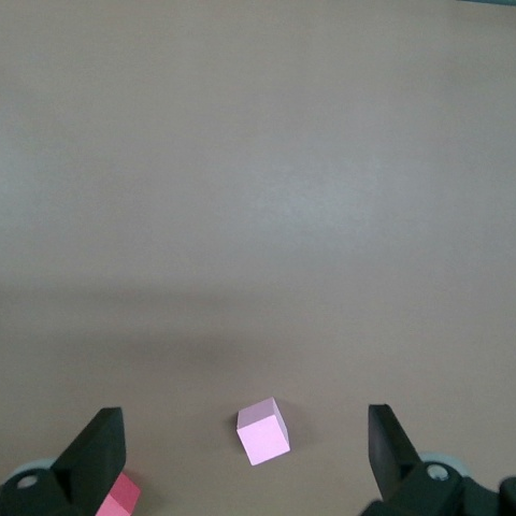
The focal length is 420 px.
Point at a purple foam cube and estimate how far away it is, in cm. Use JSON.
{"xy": [261, 427], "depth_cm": 59.2}
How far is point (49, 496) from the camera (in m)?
0.10
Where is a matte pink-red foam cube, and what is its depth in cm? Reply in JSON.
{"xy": [123, 500], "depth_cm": 60.7}
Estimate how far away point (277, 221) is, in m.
0.64
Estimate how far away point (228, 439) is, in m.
0.65
